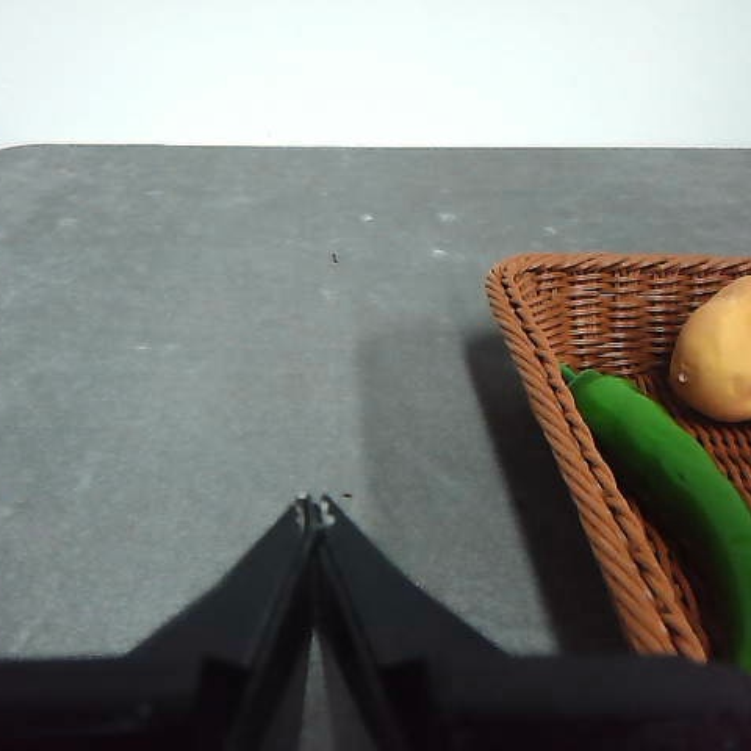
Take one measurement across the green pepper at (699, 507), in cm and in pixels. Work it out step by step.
Actual size ≈ 3.1 cm
Edges: (660, 531), (735, 487)
Apparent size = sqrt((735 - 660)^2 + (531 - 487)^2) = 87 px
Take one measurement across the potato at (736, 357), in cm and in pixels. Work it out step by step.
Actual size ≈ 6.3 cm
Edges: (736, 280), (736, 420)
Apparent size = 420 - 280 = 140 px
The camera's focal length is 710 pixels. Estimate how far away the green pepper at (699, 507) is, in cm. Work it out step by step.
Depth = focal length * actual size / apparent size = 710 * 3.1 / 87 = 25.3 cm
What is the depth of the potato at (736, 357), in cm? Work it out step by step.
Depth = focal length * actual size / apparent size = 710 * 6.3 / 140 = 31.9 cm
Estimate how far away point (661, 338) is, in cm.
36.5
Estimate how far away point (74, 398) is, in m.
0.365
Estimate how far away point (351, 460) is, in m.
0.326
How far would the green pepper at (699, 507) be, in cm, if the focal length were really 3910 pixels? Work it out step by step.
Depth = focal length * actual size / apparent size = 3910 * 3.1 / 87 = 139.3 cm
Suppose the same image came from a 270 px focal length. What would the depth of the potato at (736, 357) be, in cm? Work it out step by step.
Depth = focal length * actual size / apparent size = 270 * 6.3 / 140 = 12.2 cm
